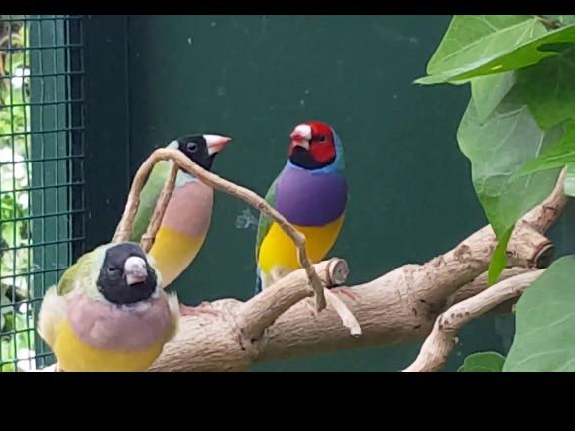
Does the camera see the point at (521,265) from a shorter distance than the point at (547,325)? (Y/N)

N

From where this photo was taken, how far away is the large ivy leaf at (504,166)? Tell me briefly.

It's roughly 0.855 meters from the lens.

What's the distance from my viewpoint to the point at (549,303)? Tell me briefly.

0.801 meters.

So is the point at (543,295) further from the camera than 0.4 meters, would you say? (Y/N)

Y

